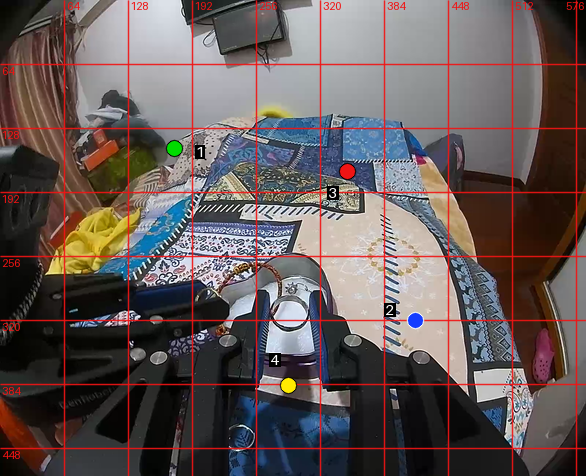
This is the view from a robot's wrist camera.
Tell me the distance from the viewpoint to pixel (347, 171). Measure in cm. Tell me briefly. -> Depth: 53.2 cm.
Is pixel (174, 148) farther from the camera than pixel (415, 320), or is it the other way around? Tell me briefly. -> That's pixel (174, 148).
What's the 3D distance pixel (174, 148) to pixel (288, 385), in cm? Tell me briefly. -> About 185.5 cm.
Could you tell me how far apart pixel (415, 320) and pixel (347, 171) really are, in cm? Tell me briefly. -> Approximately 45.6 cm.
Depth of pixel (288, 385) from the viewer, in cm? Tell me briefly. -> Approximately 13.2 cm.
